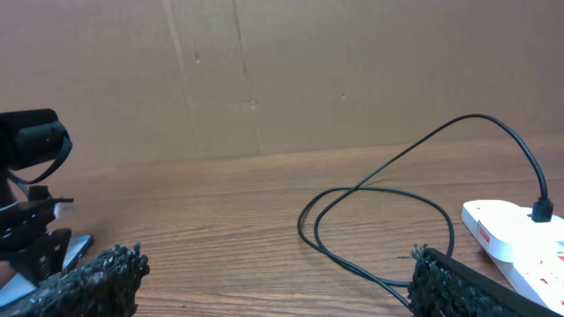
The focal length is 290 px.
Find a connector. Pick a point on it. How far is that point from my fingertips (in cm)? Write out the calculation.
Where the fingertips would meet: pixel (279, 262), depth ≈ 9.5 cm
Connector: pixel (543, 206), depth ≈ 26.1 cm
Forward = object depth − fingertip depth = 26.1 − 9.5 = 16.6 cm
Right of the fingertips ≈ 24.4 cm
Down from the fingertips ≈ 1.1 cm
Total distance = √(forward² + right² + down²) = √(16.6² + 24.4² + 1.1²) = 29.5 cm
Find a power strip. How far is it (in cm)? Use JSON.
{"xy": [522, 242], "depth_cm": 25.7}
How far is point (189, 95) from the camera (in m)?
0.618
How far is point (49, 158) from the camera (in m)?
0.355
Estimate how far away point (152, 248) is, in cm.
41.0
